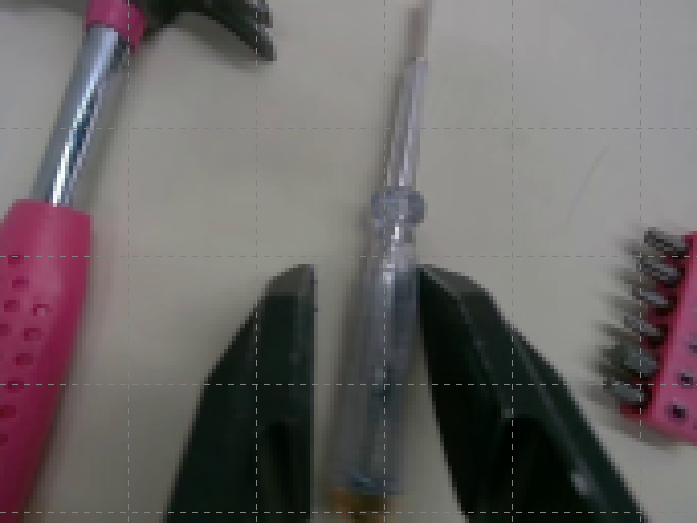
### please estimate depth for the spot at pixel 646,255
4.2 in from the camera.

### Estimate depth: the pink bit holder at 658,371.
The depth is 3.7 in.

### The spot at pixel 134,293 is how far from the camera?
The camera is 3.8 in from the spot at pixel 134,293.

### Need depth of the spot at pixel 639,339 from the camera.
Its depth is about 4.0 in.

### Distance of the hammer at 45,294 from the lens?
About 3.3 in from the camera.

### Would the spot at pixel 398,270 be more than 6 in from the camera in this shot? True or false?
False

